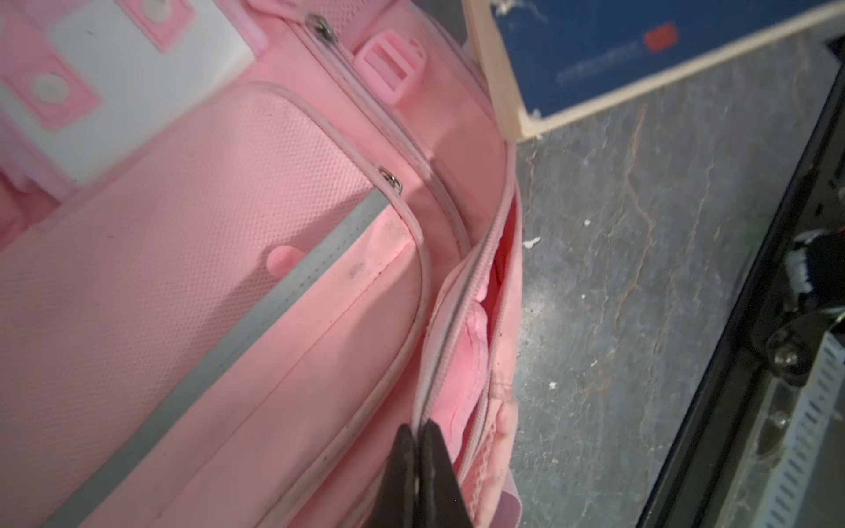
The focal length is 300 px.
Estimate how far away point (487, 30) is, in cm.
8.9
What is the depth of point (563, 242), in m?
0.24
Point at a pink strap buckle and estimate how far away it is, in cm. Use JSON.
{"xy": [391, 57], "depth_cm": 16.0}
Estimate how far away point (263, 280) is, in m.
0.13
